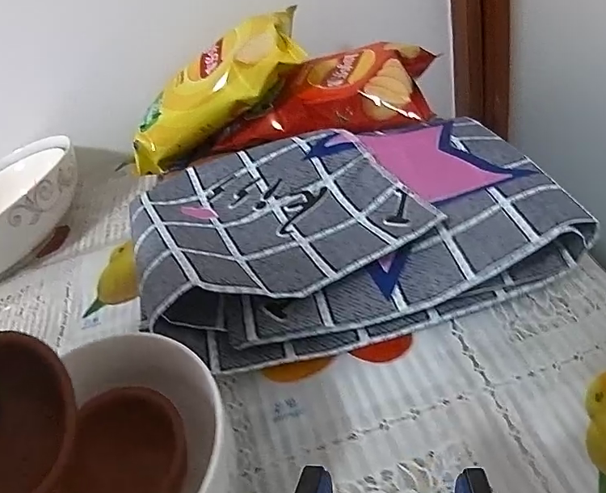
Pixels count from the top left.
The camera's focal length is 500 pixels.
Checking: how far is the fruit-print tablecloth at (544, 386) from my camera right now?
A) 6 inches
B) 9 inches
B) 9 inches
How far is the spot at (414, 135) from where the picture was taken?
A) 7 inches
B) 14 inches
B) 14 inches
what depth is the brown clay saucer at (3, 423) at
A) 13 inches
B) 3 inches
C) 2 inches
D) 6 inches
D) 6 inches
